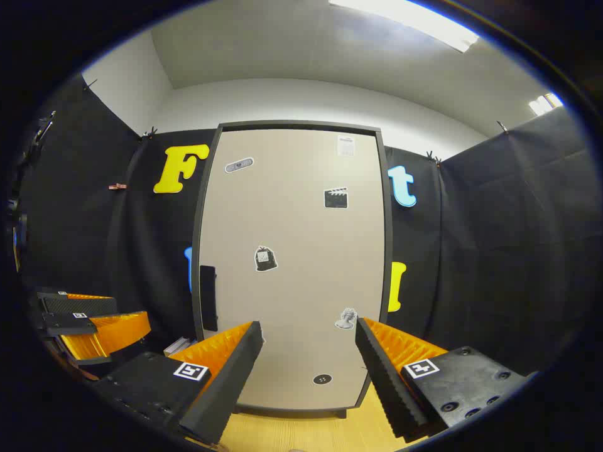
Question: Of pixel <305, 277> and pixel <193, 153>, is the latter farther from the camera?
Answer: Yep.

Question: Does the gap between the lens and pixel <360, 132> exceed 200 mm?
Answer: Yep.

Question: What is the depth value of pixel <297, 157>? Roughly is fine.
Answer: 368 mm.

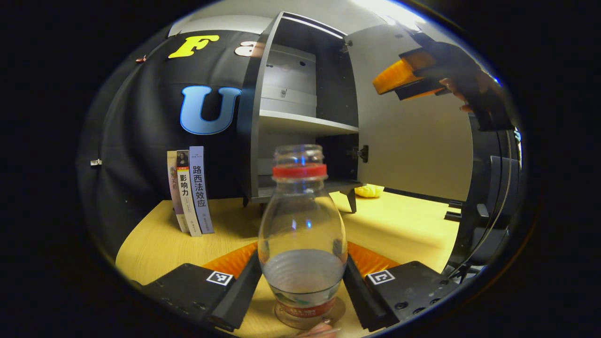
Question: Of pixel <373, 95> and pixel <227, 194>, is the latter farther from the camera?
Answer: Yep.

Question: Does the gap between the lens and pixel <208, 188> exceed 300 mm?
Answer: Yep.

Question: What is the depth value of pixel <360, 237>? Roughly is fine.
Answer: 360 mm.

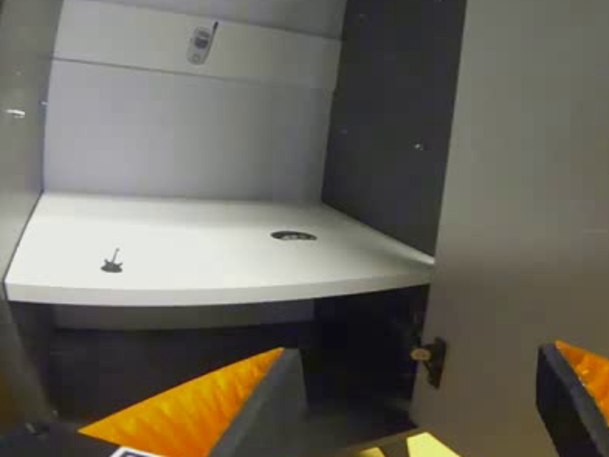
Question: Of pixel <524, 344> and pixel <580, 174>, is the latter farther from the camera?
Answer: Nope.

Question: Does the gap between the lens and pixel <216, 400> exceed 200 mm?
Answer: Nope.

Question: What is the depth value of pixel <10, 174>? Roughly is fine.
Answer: 318 mm.

